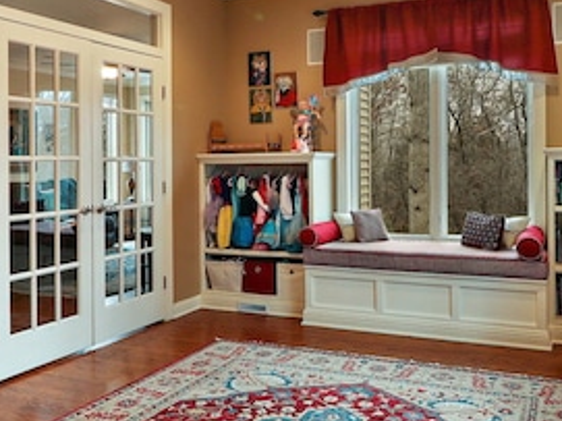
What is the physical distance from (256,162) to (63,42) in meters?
1.69

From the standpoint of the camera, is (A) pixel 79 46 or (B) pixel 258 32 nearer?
(A) pixel 79 46

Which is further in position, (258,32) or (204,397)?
(258,32)

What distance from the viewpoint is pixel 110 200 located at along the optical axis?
4037mm

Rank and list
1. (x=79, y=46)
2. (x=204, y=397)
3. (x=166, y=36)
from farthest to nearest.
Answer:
(x=166, y=36), (x=79, y=46), (x=204, y=397)

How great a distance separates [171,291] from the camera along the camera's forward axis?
15.1 feet

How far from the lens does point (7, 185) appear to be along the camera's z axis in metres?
3.32

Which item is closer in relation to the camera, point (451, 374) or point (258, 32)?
point (451, 374)

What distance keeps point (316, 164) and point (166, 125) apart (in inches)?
45.8

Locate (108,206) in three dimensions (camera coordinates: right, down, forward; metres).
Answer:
(-1.12, -0.04, 4.00)

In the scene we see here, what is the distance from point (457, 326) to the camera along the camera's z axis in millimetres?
3913

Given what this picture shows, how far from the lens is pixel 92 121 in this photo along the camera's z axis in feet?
12.5

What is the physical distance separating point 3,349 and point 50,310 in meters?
0.36

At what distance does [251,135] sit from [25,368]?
2.53 metres

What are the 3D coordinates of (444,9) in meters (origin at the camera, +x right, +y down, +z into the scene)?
(1.21, -1.49, 4.26)

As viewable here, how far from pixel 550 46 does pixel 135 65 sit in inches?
114

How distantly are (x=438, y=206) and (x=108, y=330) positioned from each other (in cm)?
254

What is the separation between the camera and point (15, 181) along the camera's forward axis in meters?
3.38

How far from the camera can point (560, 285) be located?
3836mm

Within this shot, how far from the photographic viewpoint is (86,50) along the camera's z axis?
12.3 feet

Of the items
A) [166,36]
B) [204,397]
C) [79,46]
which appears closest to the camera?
[204,397]

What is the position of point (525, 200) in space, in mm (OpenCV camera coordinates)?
(1799, -84, 4287)

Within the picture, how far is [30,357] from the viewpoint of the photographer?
3498mm
